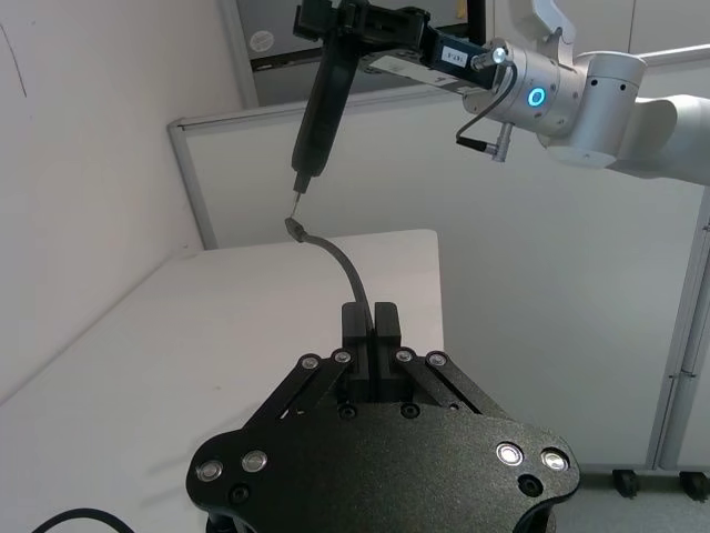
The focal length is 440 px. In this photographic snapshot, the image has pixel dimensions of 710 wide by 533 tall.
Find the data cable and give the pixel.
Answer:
(346, 264)

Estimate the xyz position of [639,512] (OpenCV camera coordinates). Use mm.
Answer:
(713, 609, 1078)

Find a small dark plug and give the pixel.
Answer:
(295, 228)

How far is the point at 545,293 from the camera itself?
0.96 m

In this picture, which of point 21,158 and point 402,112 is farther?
point 402,112

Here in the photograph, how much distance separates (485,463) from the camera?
99 mm

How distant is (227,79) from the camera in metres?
1.23

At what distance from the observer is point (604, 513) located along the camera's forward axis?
1082mm

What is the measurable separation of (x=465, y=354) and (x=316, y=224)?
470 mm

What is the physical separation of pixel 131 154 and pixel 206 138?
168 millimetres

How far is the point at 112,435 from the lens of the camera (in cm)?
44.4

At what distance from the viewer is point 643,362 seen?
986mm

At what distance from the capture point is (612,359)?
39.15 inches

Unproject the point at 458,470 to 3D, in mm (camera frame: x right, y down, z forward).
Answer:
(24, 46, 98)

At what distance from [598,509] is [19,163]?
4.626 feet

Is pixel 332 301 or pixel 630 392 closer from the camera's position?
pixel 332 301

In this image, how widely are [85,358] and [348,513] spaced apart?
24.66 inches

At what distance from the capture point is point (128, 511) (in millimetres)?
360

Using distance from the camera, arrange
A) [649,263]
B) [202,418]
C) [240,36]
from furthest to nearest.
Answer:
[240,36] > [649,263] > [202,418]
